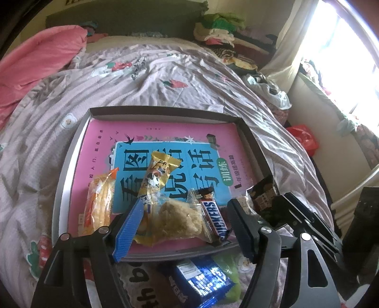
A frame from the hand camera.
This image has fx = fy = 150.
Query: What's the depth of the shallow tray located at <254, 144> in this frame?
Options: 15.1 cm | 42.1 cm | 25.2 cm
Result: 25.2 cm
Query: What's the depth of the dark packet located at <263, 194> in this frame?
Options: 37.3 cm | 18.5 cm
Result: 18.5 cm
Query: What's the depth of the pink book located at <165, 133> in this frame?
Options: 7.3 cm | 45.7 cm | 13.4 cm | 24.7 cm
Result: 24.7 cm
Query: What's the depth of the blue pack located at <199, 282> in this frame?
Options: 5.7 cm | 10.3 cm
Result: 10.3 cm
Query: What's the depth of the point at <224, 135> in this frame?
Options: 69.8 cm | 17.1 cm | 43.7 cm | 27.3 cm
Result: 27.3 cm
